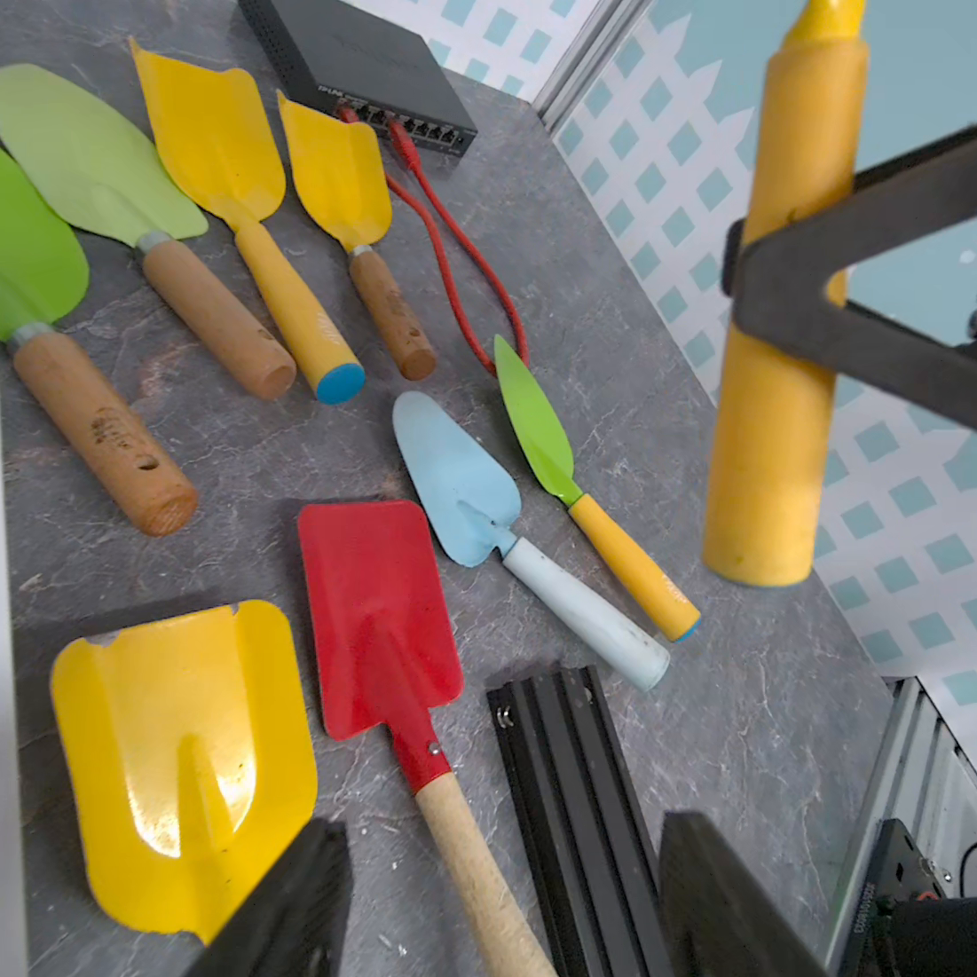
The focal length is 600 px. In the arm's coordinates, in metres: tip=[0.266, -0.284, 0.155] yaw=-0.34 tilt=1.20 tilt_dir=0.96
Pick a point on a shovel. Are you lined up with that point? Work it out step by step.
Shovel: at (390, 674)
Going straight down, the gripper lands at: (236, 922)
Gap right in the image ≈ 0.040 m
Gap up in the image ≈ 0.084 m
Image right, in the arm's axes = (cos(yaw), sin(yaw)) = (cos(-0.34), sin(-0.34)) = (0.943, -0.333)
Image up, in the arm's axes = (-sin(yaw), cos(yaw)) = (0.333, 0.943)
Move = gap right × image right + gap up × image up = 0.040 × (0.943, -0.333) + 0.084 × (0.333, 0.943) = (0.066, 0.066) m
Target = tip + move = (0.266, -0.284) + (0.066, 0.066) = (0.332, -0.218) m
Length of the move = √(0.066² + 0.066²) = 0.093 m
Lined up (within 0.02 m)? 0.093 ≥ 0.02, so no
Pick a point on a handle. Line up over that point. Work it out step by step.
Handle: at (586, 611)
Going straight down, the gripper lands at: (236, 922)
Gap right in the image ≈ 0.142 m
Gap up in the image ≈ 0.137 m
Image right, in the arm's axes = (cos(yaw), sin(yaw)) = (cos(-0.34), sin(-0.34)) = (0.943, -0.333)
Image up, in the arm's axes = (-sin(yaw), cos(yaw)) = (0.333, 0.943)
Move = gap right × image right + gap up × image up = 0.142 × (0.943, -0.333) + 0.137 × (0.333, 0.943) = (0.180, 0.082) m
Target = tip + move = (0.266, -0.284) + (0.180, 0.082) = (0.446, -0.202) m
Length of the move = √(0.180² + 0.082²) = 0.198 m
Lined up before the move (within 0.02 m)? 0.198 ≥ 0.02, so no
